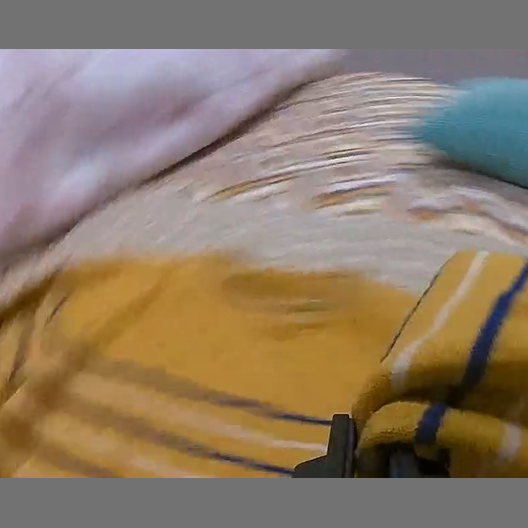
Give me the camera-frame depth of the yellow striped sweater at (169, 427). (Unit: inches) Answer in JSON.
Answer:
{"value_in": 10.4}
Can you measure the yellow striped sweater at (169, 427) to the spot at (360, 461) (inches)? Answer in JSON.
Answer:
{"value_in": 8.0}
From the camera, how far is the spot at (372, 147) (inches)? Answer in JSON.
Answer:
{"value_in": 28.0}
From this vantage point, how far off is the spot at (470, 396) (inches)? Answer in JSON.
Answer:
{"value_in": 3.4}
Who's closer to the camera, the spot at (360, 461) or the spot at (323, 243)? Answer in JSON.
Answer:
{"value": "spot at (360, 461)"}
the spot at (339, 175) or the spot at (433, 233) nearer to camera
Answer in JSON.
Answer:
{"value": "spot at (433, 233)"}
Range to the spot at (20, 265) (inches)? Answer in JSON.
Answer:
{"value_in": 18.5}
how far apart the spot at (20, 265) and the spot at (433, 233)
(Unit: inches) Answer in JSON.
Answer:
{"value_in": 20.5}
